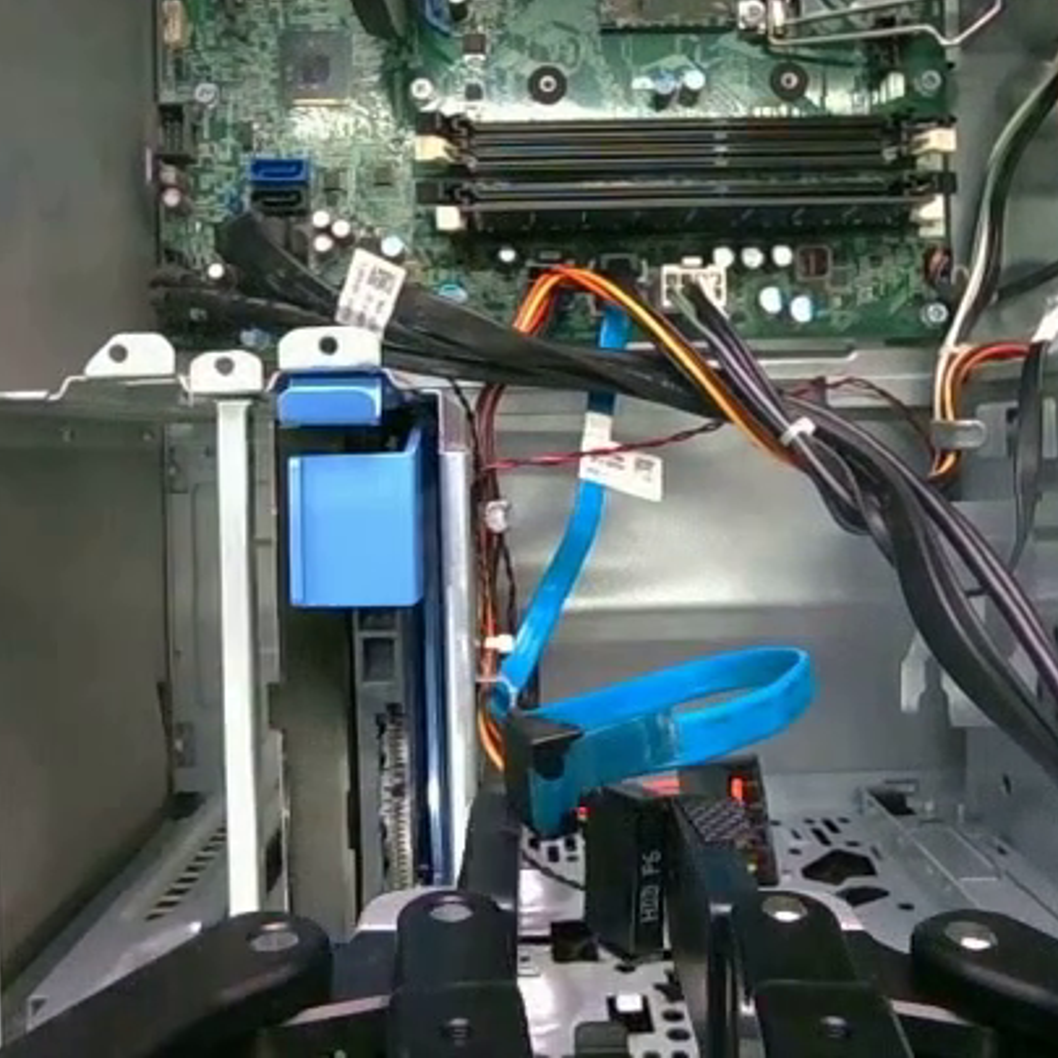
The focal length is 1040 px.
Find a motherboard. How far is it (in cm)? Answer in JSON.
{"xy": [476, 45], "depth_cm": 31.7}
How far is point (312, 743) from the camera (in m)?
0.18
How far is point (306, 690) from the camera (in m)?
0.18
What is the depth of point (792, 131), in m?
0.31
